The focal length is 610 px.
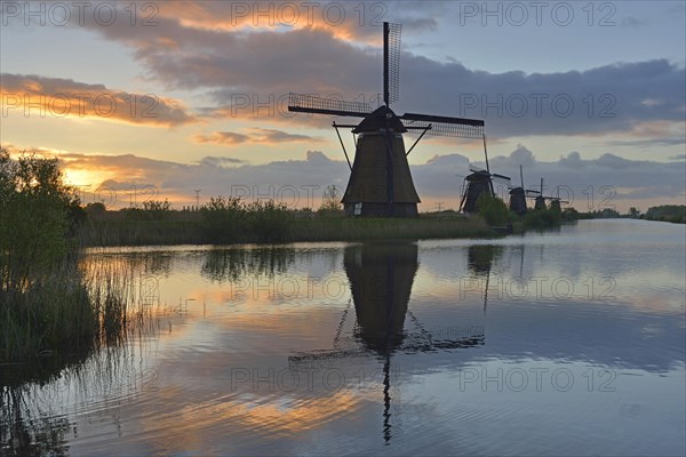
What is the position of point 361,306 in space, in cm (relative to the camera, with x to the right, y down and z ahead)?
(54, 222, 1730)

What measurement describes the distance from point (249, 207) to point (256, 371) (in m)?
32.6

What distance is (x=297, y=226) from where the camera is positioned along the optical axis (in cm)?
4416

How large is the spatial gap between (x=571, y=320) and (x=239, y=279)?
12.5 meters

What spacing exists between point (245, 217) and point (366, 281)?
20.8m

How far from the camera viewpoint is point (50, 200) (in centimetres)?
1264

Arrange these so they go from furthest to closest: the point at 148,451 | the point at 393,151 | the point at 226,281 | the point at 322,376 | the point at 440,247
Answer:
the point at 393,151, the point at 440,247, the point at 226,281, the point at 322,376, the point at 148,451

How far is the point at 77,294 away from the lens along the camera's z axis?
40.9 ft

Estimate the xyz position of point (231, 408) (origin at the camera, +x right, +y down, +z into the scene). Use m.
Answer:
(-1.50, 2.43, 8.23)

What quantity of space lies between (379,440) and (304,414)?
1298mm

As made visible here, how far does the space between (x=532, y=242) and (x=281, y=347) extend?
3848cm

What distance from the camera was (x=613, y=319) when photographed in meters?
15.2

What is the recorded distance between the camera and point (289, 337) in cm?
1298

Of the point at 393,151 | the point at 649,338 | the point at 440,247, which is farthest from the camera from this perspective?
the point at 393,151

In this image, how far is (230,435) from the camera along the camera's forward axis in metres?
7.19

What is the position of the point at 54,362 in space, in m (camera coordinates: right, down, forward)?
(-5.06, 2.35, 10.69)

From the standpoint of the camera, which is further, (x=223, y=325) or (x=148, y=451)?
(x=223, y=325)

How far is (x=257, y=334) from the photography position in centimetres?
1331

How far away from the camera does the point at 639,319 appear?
15227 millimetres

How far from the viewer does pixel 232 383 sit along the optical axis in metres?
9.48

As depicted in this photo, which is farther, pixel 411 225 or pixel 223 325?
pixel 411 225

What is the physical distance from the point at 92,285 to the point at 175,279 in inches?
334

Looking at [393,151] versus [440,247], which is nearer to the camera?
[440,247]
